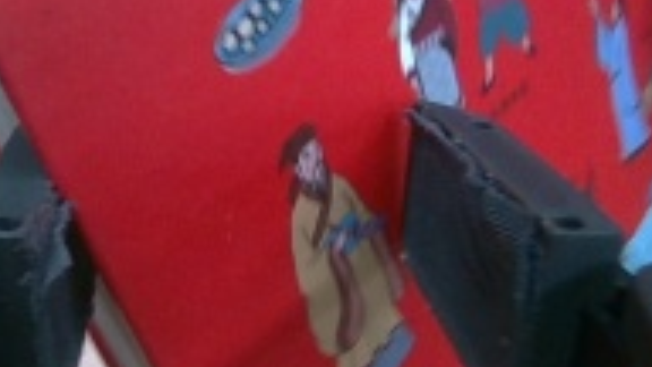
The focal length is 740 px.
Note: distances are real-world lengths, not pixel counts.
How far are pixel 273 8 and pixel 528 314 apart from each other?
5.1cm

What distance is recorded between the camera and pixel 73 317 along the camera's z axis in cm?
7.6

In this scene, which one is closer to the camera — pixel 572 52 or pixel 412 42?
pixel 412 42

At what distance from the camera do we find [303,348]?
0.323 feet

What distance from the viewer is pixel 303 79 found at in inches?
4.25

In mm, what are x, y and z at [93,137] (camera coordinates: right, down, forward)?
(-24, -5, 73)

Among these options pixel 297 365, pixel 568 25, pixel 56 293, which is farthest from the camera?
pixel 568 25

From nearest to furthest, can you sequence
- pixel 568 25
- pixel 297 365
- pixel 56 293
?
pixel 56 293
pixel 297 365
pixel 568 25

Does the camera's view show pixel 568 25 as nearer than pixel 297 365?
No

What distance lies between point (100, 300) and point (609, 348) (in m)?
0.050

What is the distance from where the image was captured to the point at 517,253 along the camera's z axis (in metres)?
0.078

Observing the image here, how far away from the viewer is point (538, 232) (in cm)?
7.6

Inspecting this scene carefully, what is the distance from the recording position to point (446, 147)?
9.1 cm

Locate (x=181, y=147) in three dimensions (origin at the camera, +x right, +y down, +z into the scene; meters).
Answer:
(-0.016, -0.004, 0.081)

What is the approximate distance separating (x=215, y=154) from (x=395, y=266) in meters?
0.035

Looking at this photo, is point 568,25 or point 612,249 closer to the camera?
point 612,249

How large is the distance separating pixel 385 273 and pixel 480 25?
0.051m

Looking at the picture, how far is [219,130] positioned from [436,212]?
29mm

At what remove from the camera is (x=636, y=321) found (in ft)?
0.229

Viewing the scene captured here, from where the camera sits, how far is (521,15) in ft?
0.458

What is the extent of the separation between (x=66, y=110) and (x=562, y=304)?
52mm

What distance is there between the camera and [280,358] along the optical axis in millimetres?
96

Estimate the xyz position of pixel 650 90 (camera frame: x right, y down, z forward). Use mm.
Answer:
(68, -21, 174)
